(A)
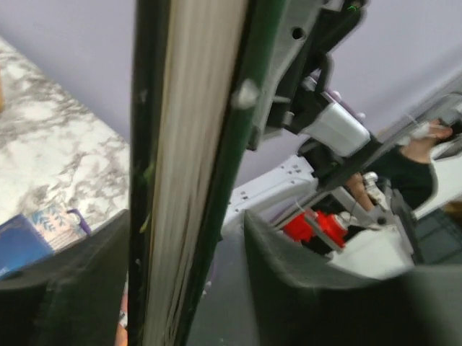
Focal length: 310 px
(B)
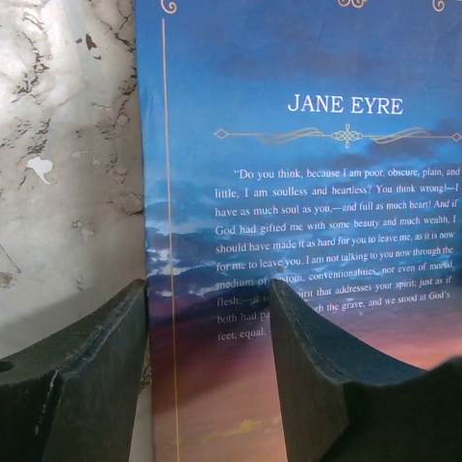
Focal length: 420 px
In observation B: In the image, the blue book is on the right.
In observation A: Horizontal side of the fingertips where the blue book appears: left
